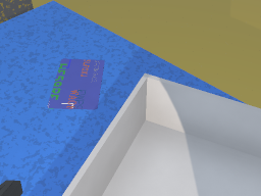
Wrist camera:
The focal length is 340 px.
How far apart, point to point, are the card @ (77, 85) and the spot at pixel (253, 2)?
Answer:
218.6 centimetres.
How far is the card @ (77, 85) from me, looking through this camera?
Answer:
41.2 centimetres.
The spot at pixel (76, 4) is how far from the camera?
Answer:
221.2 centimetres.
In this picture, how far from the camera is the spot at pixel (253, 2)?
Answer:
228.0 centimetres.
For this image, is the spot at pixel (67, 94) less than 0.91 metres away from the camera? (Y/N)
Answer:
Y.
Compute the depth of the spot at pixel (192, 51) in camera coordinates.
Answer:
187.5 centimetres.
